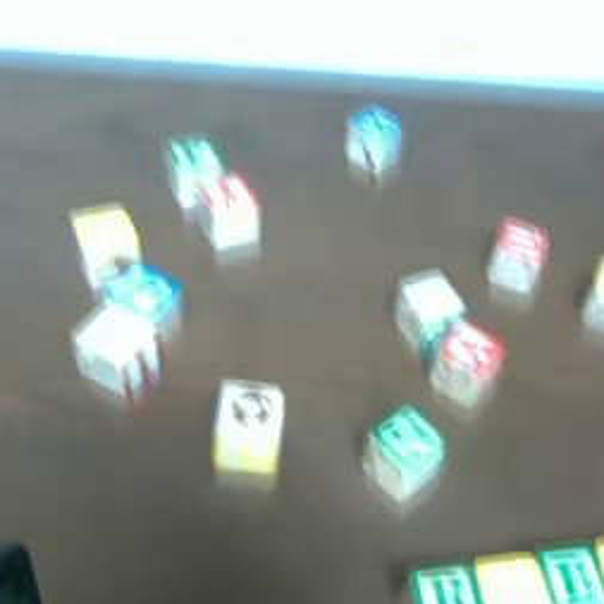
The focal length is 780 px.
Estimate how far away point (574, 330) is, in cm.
50.3
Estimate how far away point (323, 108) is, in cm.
62.8
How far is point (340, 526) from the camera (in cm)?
37.9
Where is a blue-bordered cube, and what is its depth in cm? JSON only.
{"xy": [371, 122], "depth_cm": 56.6}
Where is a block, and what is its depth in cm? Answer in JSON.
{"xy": [101, 225], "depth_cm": 44.4}
